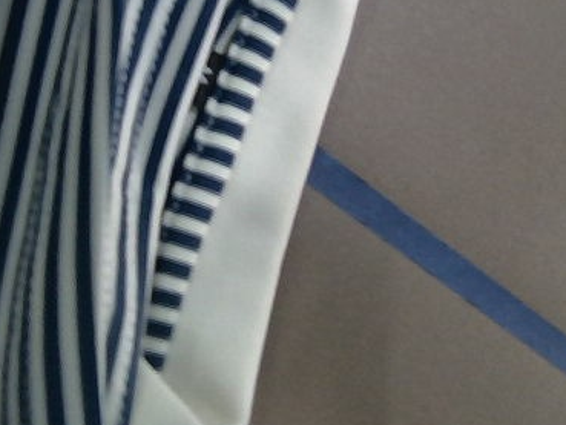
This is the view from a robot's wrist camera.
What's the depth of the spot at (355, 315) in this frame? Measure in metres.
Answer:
The depth is 0.183 m.
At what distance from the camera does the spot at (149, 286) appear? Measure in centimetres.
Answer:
14.4 cm or so.
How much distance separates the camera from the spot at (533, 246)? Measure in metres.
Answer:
Roughly 0.215 m.
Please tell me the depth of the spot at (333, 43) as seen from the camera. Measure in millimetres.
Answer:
Maybe 167 mm.
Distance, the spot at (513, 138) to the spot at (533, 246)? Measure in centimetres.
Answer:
Just about 3.2 cm.
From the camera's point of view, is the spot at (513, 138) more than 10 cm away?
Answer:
Yes.
